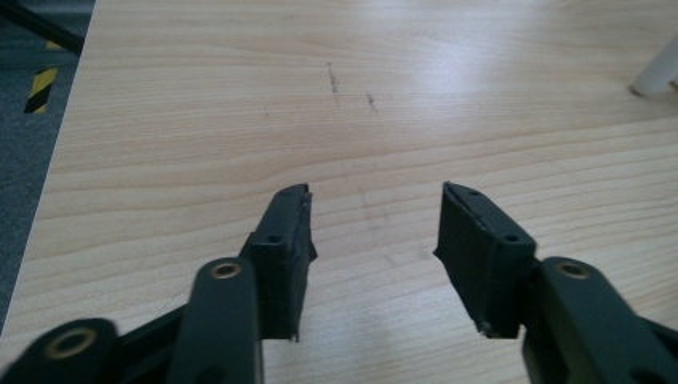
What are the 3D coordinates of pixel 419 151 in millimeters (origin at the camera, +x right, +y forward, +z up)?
(46, 197, 23)

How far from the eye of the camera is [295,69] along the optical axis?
0.225 metres

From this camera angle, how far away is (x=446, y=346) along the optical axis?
0.461 ft

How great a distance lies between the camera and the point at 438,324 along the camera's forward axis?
14.5 cm

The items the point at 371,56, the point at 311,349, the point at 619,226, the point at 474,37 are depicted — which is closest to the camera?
the point at 311,349

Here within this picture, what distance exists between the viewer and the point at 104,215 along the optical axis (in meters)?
0.157

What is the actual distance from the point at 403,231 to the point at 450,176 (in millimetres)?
45

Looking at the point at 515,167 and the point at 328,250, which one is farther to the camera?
the point at 515,167

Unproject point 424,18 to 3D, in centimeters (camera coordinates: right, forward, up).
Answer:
(6.8, 27.4, 13.8)

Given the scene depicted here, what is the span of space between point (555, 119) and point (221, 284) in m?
0.236

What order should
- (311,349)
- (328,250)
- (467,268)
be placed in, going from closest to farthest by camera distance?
1. (467,268)
2. (311,349)
3. (328,250)

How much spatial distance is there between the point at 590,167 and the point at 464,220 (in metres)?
0.167

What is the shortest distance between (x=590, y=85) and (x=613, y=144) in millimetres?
57

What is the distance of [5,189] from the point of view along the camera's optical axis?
767 millimetres

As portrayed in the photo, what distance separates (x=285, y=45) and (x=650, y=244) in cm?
24.2

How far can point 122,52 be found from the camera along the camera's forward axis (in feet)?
0.718

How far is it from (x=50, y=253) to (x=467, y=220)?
166 millimetres

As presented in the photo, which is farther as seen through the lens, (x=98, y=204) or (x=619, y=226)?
(x=619, y=226)

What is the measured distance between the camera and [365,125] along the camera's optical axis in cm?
20.4

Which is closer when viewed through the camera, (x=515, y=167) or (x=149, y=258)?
(x=149, y=258)

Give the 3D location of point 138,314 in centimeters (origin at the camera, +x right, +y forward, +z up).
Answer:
(-7.9, 13.6, -4.8)

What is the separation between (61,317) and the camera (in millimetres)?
132

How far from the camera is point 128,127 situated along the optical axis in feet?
0.611
